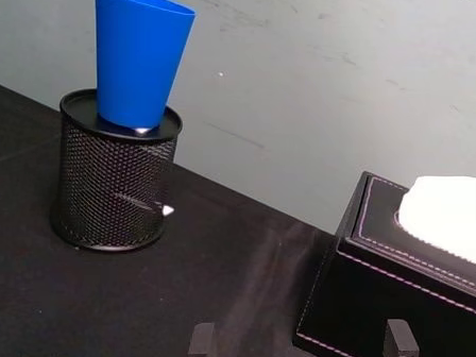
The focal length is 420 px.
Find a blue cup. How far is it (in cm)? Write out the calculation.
Location: (141, 28)
Edge pixels: (96, 47), (175, 72)
Apparent size = sqrt((175 - 96)^2 + (72 - 47)^2) = 83 px
Physical size ≈ 5.1 cm
Distance from the camera = focal length * physical size / apparent size = 420 * 5.1 / 83 = 25.8 cm
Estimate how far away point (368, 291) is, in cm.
25.2
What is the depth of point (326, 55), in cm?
62.3
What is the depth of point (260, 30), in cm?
64.3
